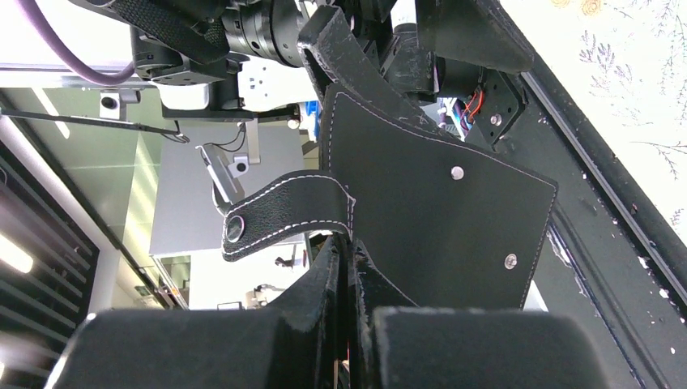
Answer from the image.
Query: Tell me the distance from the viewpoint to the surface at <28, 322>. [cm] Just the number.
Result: 310.8
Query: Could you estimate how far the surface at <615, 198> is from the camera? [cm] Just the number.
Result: 30.5
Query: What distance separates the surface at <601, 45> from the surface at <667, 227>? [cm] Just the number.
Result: 16.3
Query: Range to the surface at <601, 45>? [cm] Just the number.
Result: 30.5
